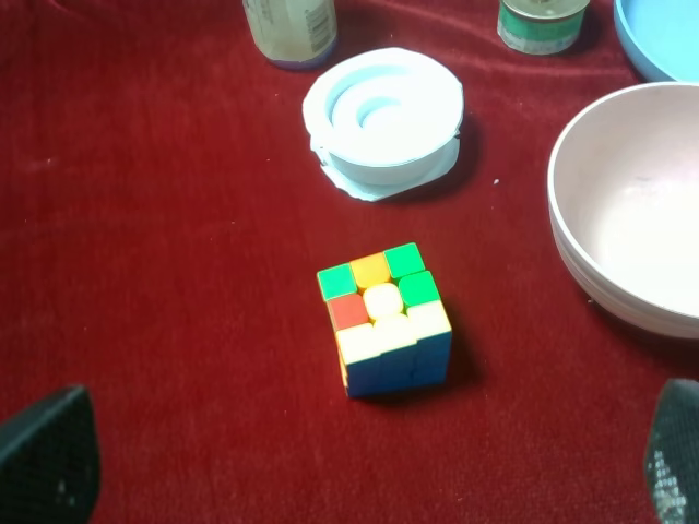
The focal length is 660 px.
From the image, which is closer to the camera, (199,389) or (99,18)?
(199,389)

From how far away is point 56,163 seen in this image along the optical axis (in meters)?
0.467

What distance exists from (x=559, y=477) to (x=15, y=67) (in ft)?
1.603

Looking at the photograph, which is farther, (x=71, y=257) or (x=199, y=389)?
(x=71, y=257)

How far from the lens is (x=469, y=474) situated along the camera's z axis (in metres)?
0.335

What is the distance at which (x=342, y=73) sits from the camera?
44.2cm

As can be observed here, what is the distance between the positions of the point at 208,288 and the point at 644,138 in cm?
27.4

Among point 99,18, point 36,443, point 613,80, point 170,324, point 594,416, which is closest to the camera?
point 36,443

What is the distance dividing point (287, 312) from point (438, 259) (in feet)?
0.317

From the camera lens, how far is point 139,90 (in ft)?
1.633

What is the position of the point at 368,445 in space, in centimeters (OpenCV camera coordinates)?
(0.6, 9.4, 34.7)

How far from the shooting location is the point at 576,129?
361mm

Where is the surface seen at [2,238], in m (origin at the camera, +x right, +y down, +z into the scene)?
(-0.231, -0.018, 0.436)

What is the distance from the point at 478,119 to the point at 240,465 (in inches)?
10.79

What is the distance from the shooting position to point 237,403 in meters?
0.365

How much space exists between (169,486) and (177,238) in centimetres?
15.5

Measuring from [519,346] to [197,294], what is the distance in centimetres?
19.2

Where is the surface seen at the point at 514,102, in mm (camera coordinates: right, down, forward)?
(110, -115, 463)

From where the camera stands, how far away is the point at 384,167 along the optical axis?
402mm

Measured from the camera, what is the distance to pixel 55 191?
454mm

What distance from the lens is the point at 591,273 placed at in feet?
1.084

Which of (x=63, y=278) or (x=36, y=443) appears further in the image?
(x=63, y=278)

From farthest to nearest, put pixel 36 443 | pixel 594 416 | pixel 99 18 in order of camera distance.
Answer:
1. pixel 99 18
2. pixel 594 416
3. pixel 36 443
